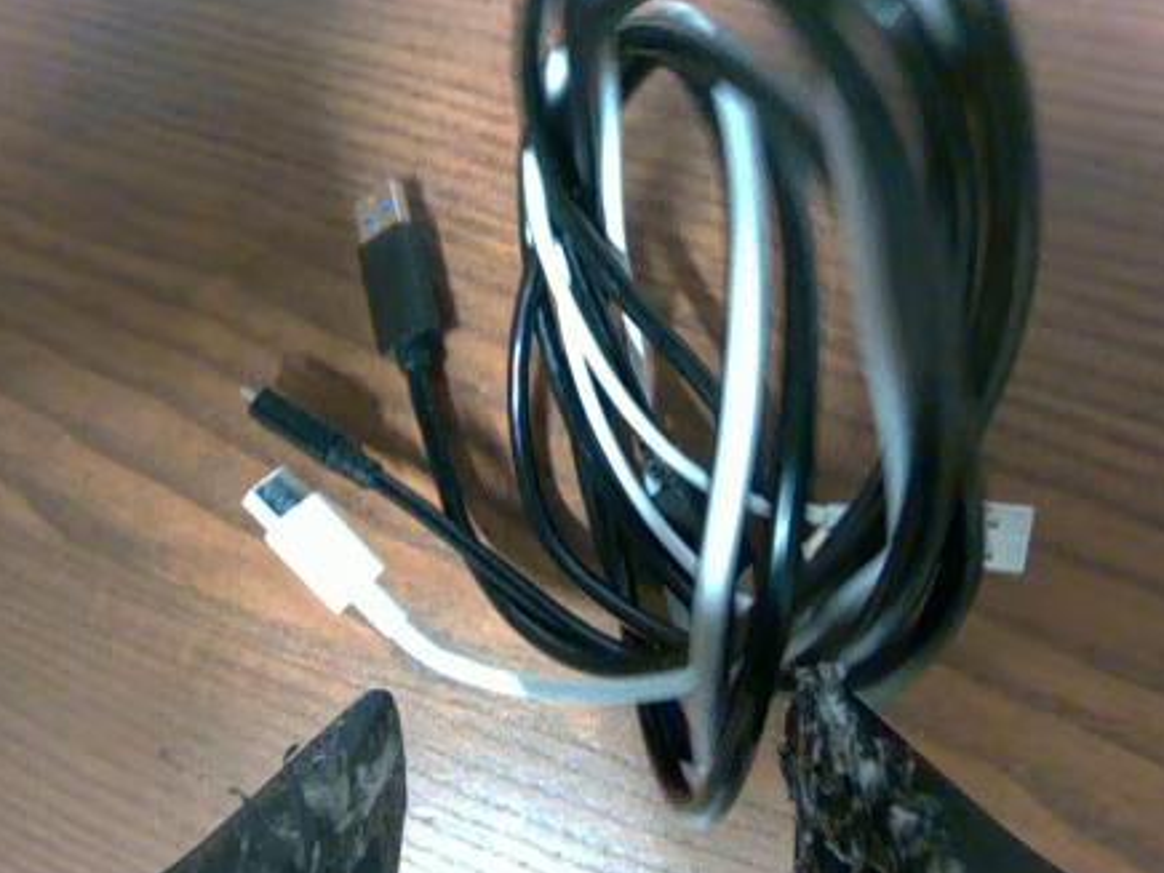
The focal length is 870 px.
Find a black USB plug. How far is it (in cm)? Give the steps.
Location: (396, 254)
Edges: (365, 280), (431, 269)
Size in the image = sqrt((431 - 365)**2 + (280 - 269)**2) = 67 px
Real size ~ 1.5 cm
Distance = focal length * real size / size in the image = 870 * 1.5 / 67 = 19.5 cm
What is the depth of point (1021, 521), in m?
0.169
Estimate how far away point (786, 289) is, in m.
0.172
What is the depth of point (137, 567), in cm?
19.1
